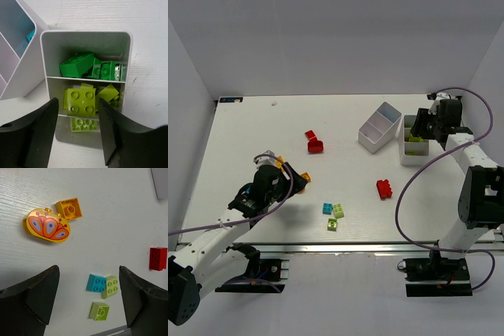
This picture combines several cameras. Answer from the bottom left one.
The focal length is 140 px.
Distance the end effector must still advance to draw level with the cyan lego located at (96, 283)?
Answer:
4.3cm
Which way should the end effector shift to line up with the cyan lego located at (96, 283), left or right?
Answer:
right
